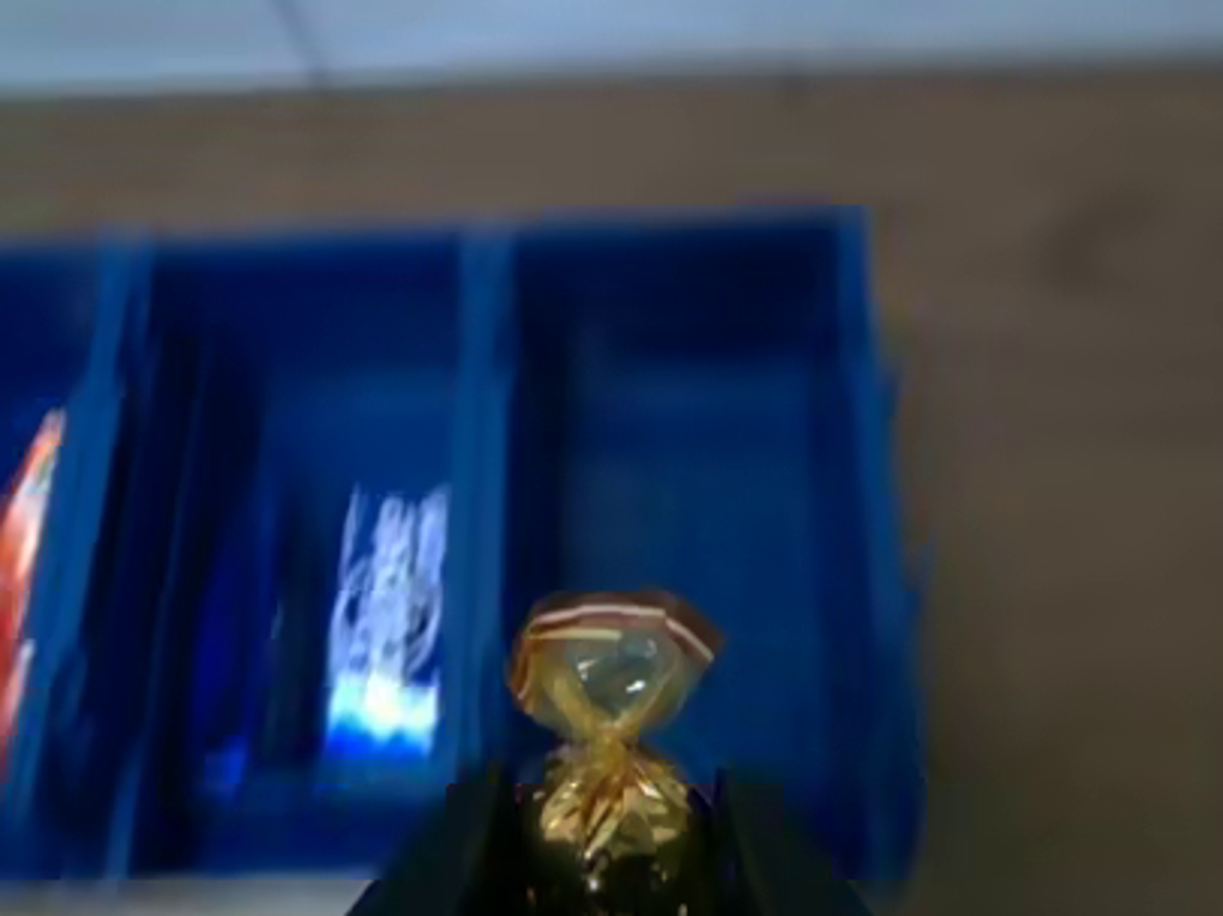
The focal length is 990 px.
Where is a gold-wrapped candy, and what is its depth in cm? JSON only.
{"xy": [616, 652], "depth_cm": 8.9}
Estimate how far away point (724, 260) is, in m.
0.277
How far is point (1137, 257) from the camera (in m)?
0.350
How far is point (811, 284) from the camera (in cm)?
28.8
